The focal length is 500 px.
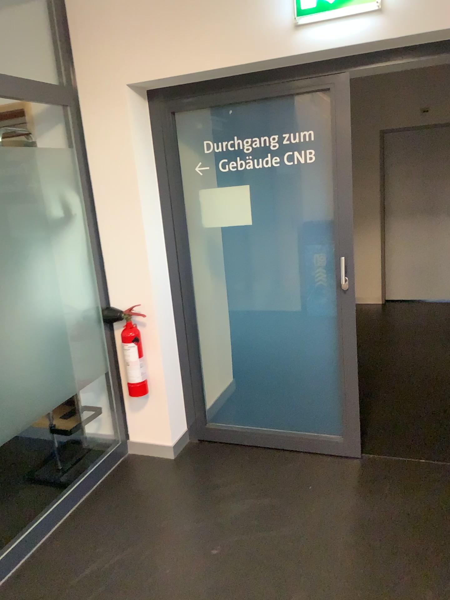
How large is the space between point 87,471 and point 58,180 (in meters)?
1.58

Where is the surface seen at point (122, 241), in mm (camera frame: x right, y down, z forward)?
(-551, -281, 2705)

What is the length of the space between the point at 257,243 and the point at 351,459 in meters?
1.30

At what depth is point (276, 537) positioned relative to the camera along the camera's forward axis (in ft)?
7.25

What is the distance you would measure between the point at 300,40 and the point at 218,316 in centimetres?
188

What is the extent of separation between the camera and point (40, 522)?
2365 mm

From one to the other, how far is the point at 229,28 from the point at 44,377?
1.80m

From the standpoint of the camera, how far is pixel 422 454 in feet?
9.11

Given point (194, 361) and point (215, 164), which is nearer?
point (215, 164)

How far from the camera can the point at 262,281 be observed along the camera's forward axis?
275 centimetres

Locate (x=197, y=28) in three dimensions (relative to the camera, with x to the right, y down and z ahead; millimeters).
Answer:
(-124, -1214, 2295)

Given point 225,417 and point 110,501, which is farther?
point 225,417

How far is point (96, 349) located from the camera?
2.94 m

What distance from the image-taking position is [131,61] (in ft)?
7.98

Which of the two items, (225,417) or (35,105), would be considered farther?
(225,417)

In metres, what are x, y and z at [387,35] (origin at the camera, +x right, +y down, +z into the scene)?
(0.66, -1.05, 2.04)

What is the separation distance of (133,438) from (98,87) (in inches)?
77.4

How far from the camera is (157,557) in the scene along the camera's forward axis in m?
2.15

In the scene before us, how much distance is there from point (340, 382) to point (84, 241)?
1.59 m

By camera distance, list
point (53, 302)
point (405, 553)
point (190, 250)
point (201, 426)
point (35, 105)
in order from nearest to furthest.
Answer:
point (405, 553) → point (53, 302) → point (35, 105) → point (201, 426) → point (190, 250)

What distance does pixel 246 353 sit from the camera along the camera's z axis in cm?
290

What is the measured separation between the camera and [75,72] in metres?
2.56

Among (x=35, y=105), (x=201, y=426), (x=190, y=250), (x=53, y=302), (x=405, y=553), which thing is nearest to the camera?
(x=405, y=553)
